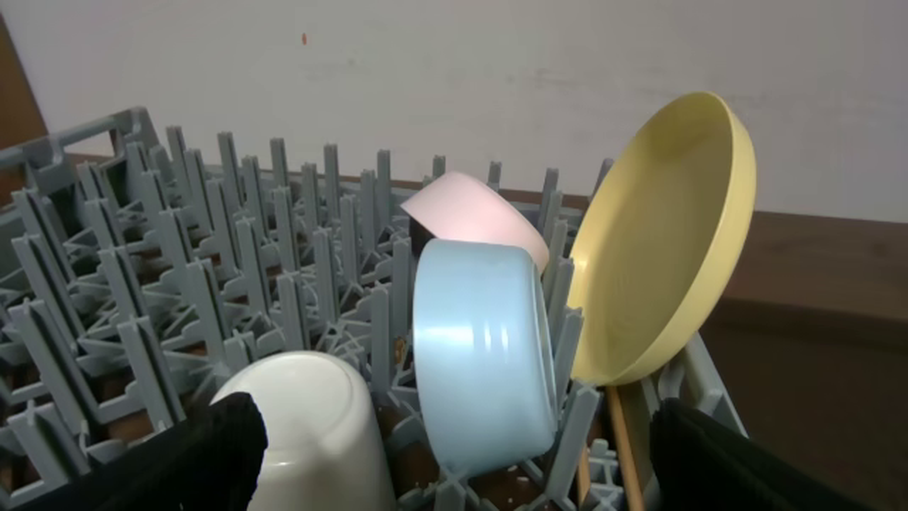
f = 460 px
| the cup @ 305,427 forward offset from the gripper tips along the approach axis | 4.1 cm |
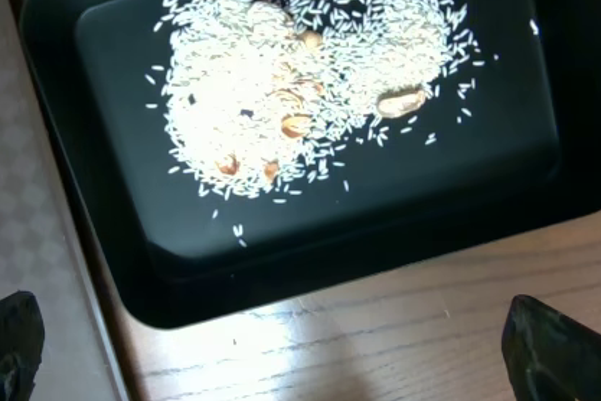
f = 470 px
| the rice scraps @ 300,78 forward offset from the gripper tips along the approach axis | 18.4 cm |
